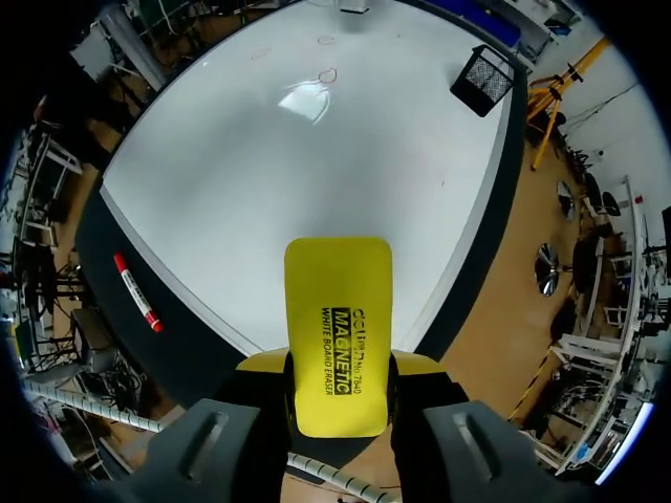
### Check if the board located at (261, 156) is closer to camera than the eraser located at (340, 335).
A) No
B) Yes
A

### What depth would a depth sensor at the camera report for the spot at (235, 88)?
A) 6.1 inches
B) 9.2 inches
B

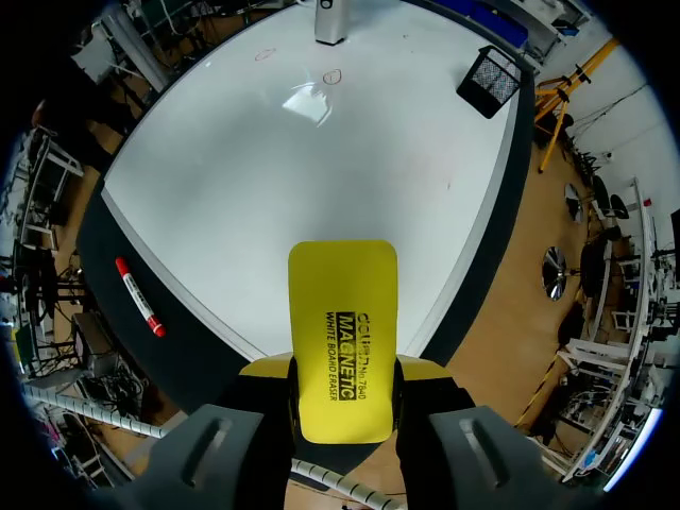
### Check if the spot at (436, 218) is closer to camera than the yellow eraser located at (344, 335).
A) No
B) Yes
A

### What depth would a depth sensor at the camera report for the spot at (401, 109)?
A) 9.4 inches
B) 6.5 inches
A

